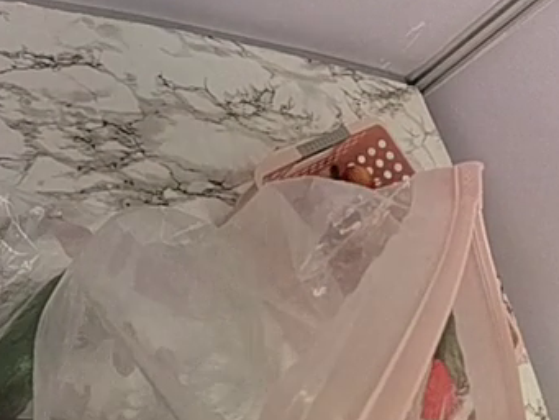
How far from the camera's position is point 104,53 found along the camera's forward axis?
49.7 centimetres

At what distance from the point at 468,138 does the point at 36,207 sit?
0.653 metres

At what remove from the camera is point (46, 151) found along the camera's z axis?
0.415 m

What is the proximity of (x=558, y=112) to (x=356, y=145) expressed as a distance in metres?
0.351

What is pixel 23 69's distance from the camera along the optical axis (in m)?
0.435

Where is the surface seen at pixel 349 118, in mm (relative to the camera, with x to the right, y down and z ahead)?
(89, -115, 688)

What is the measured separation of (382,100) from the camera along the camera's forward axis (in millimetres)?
757

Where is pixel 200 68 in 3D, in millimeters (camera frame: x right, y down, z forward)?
(-83, -150, 568)

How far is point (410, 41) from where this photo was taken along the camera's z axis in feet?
2.558

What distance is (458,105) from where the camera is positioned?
836mm

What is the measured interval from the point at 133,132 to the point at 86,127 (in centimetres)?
4.5

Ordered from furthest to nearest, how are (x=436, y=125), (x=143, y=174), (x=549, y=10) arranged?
1. (x=436, y=125)
2. (x=549, y=10)
3. (x=143, y=174)

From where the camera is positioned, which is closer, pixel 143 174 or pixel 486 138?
pixel 143 174

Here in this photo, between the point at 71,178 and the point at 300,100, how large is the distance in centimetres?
31.1

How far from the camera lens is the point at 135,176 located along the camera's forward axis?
45.8 centimetres

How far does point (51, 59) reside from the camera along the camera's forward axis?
0.457 metres

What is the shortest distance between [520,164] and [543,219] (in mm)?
87

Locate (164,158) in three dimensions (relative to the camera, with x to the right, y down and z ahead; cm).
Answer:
(-10.2, -4.6, 48.5)

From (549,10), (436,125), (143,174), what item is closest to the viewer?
(143,174)

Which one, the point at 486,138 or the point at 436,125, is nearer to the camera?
the point at 486,138

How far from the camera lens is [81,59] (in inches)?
18.79

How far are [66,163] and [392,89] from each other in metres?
0.522

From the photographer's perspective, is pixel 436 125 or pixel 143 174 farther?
pixel 436 125
